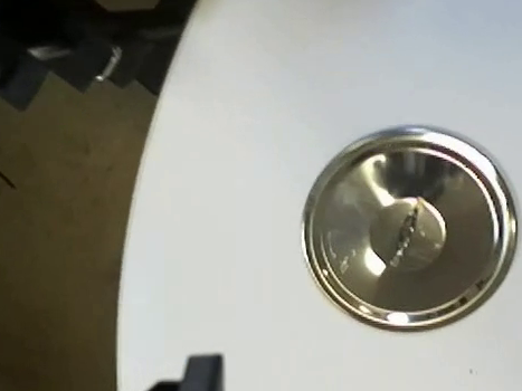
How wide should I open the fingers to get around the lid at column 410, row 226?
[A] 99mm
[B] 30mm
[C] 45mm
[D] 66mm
A
